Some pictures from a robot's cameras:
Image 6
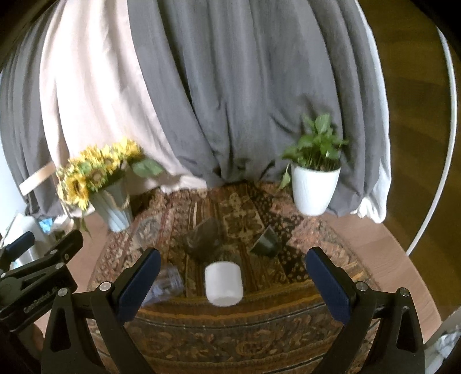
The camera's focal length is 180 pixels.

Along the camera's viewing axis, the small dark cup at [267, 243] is 35.3cm out.
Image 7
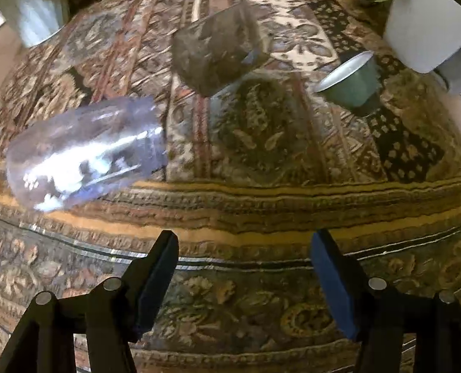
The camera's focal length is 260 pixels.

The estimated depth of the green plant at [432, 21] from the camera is 20.3cm.
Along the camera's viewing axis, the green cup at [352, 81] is 19.7cm out.
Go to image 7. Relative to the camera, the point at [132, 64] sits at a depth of 25.2cm.
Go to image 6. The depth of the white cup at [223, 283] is 27.1cm.
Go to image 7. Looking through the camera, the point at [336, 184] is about 21.3cm away.
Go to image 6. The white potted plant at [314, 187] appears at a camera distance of 41.8cm.
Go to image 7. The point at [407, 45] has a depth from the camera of 27.3cm.
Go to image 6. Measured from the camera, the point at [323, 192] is 42.5cm away.
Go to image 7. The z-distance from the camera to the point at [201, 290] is 17.5cm.
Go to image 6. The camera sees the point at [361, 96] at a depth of 29.6cm.
